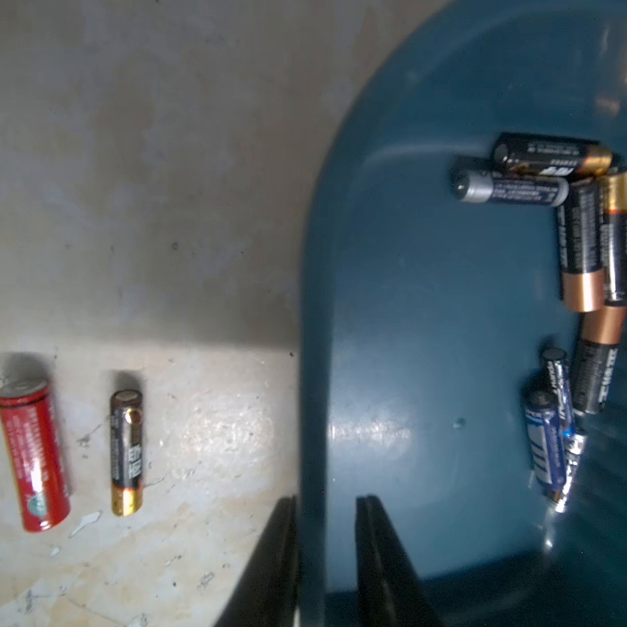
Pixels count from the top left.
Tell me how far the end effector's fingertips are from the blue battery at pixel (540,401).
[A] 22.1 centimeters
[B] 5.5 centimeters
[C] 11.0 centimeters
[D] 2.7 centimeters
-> C
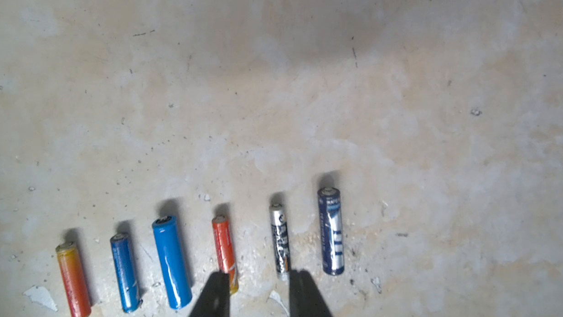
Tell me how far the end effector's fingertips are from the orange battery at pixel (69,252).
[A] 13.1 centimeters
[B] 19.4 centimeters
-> A
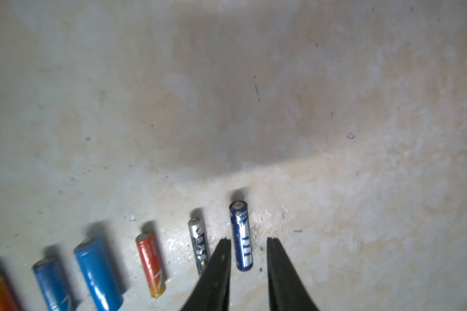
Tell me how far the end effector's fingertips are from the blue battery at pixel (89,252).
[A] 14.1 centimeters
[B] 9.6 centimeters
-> B
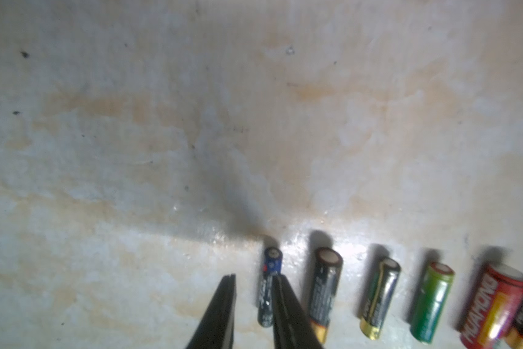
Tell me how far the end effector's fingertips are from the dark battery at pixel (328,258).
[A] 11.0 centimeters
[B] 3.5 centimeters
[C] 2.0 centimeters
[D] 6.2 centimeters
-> B
